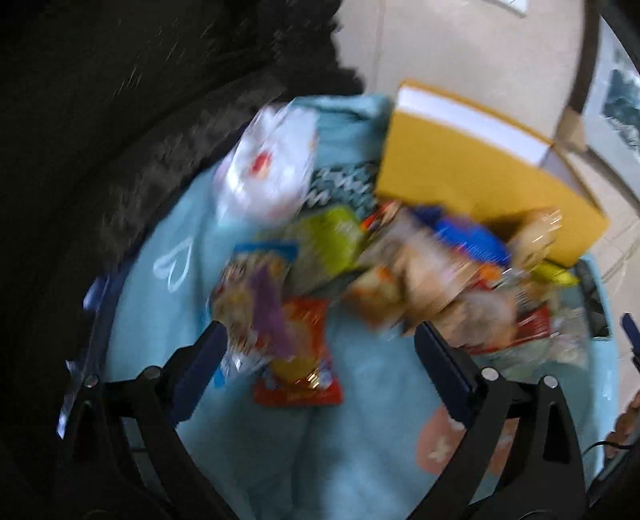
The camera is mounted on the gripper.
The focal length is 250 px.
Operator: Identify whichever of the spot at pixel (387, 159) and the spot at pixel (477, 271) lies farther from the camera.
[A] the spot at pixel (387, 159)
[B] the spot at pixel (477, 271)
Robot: [A]
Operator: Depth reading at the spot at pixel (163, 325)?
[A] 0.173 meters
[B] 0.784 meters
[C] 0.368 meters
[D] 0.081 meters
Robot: [A]
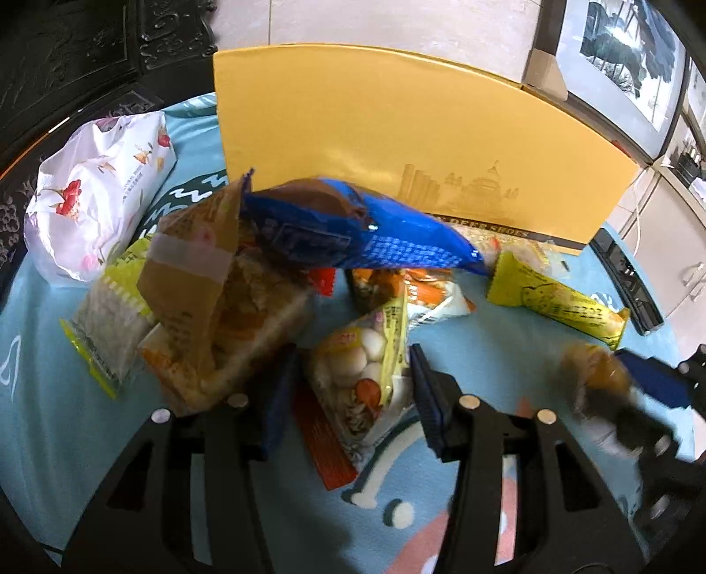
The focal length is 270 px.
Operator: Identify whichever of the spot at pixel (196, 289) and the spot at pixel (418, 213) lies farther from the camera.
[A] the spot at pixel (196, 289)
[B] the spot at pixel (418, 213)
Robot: [B]
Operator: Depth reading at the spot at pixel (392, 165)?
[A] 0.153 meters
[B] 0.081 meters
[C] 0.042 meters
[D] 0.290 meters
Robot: [A]
